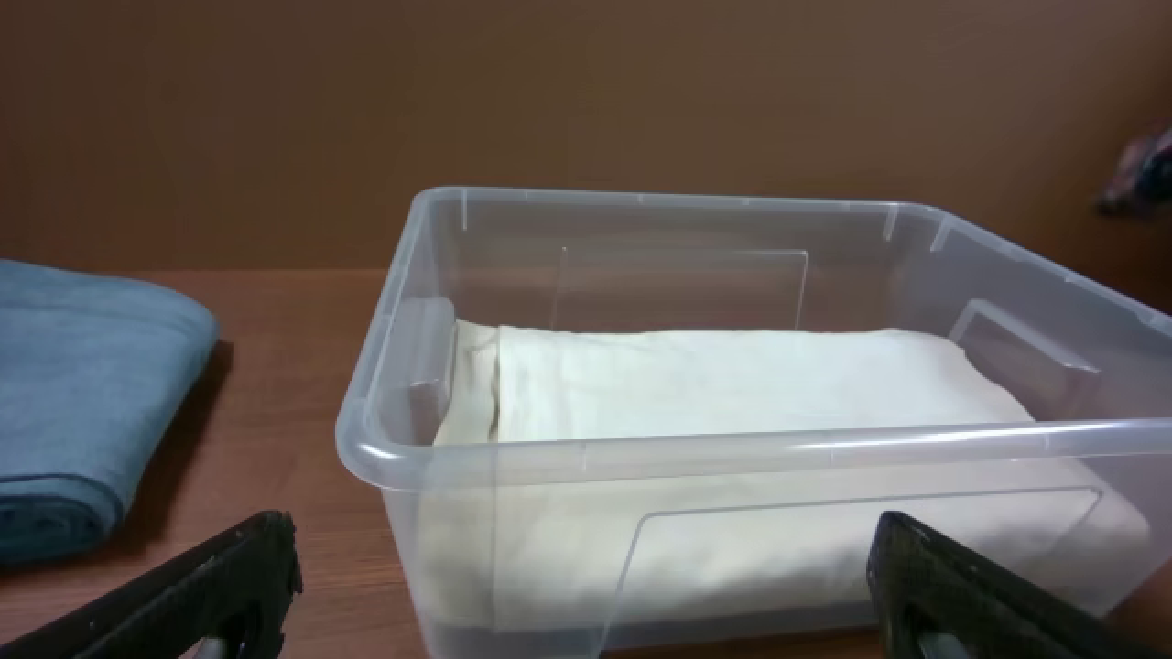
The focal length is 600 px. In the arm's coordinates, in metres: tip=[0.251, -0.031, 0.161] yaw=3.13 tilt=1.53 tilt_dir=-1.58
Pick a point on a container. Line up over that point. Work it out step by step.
Container: at (579, 542)
Where the gripper would land: below the image
Error right in the image ≈ 0.004 m
Error up in the image ≈ 0.077 m
Image right, in the arm's axes = (cos(yaw), sin(yaw)) = (cos(3.13), sin(3.13)) = (-1.000, 0.012)
Image up, in the arm's axes = (-sin(yaw), cos(yaw)) = (-0.012, -1.000)
Move = error right × image right + error up × image up = 0.004 × (-1.000, 0.012) + 0.077 × (-0.012, -1.000) = (-0.005, -0.077) m
New position = tip + move = (0.251, -0.031) + (-0.005, -0.077) = (0.246, -0.108) m
Distance to move = √((-0.005)² + (-0.077)²) = 0.077 m
Already lined up (within 0.02 m)? 0.077 ≥ 0.02, so no
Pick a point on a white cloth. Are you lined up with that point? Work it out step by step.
White cloth: at (742, 542)
Where the gripper would land: below the image
Error right in the image ≈ 0.066 m
Error up in the image ≈ 0.091 m
Image right, in the arm's axes = (cos(yaw), sin(yaw)) = (cos(3.13), sin(3.13)) = (-1.000, 0.012)
Image up, in the arm's axes = (-sin(yaw), cos(yaw)) = (-0.012, -1.000)
Move = error right × image right + error up × image up = 0.066 × (-1.000, 0.012) + 0.091 × (-0.012, -1.000) = (-0.067, -0.090) m
New position = tip + move = (0.251, -0.031) + (-0.067, -0.090) = (0.184, -0.121) m
Distance to move = √((-0.067)² + (-0.090)²) = 0.112 m
Lined up (within 0.02 m)? 0.112 ≥ 0.02, so no
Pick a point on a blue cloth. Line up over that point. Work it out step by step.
Blue cloth: at (107, 339)
Where the gripper would land: below the image
Error right in the image ≈ -0.291 m
Error up in the image ≈ 0.248 m
Image right, in the arm's axes = (cos(yaw), sin(yaw)) = (cos(3.13), sin(3.13)) = (-1.000, 0.012)
Image up, in the arm's axes = (-sin(yaw), cos(yaw)) = (-0.012, -1.000)
Move = error right × image right + error up × image up = -0.291 × (-1.000, 0.012) + 0.248 × (-0.012, -1.000) = (0.288, -0.251) m
New position = tip + move = (0.251, -0.031) + (0.288, -0.251) = (0.539, -0.282) m
Distance to move = √(0.288² + (-0.251)²) = 0.382 m
Already lined up (within 0.02 m)? 0.382 ≥ 0.02, so no
